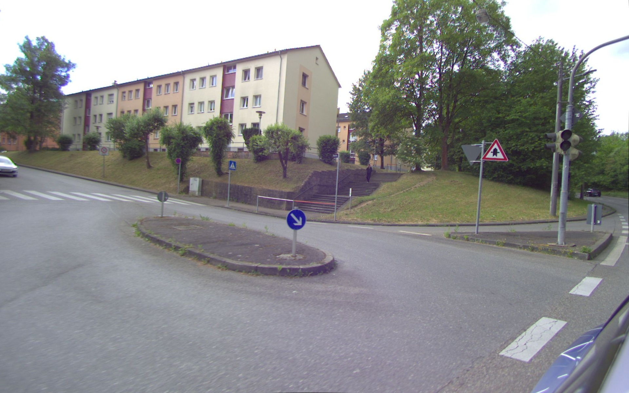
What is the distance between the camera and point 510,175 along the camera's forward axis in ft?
101

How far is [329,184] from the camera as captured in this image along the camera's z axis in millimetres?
26873

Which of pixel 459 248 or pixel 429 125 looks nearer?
pixel 459 248

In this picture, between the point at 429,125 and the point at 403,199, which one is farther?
the point at 429,125

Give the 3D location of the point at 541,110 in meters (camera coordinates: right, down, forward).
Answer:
(21.11, -7.20, 29.74)

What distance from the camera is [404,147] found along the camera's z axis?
1274 inches

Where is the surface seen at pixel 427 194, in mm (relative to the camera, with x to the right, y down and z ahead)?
(8628, 140, 23880)

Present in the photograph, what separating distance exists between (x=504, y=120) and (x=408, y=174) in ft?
33.0

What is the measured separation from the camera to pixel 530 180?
101ft

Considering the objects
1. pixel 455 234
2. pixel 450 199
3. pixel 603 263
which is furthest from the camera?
pixel 450 199

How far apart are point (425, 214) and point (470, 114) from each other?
18.8 metres

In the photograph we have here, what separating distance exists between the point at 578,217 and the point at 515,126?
441 inches

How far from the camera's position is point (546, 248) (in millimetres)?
8609

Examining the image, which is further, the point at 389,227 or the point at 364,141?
the point at 364,141

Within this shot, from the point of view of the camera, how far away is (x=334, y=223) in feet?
53.4

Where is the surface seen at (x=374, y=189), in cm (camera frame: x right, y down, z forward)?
(541, -29, 2727)

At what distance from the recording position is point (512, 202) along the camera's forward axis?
2334 centimetres

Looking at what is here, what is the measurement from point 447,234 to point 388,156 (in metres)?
51.3

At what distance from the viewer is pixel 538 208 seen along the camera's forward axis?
22249 mm

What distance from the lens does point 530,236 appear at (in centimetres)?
1023

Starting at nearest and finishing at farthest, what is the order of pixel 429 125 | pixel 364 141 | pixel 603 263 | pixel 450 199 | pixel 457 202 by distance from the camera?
pixel 603 263 < pixel 457 202 < pixel 450 199 < pixel 429 125 < pixel 364 141

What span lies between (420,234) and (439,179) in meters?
19.4

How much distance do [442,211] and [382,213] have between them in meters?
3.77
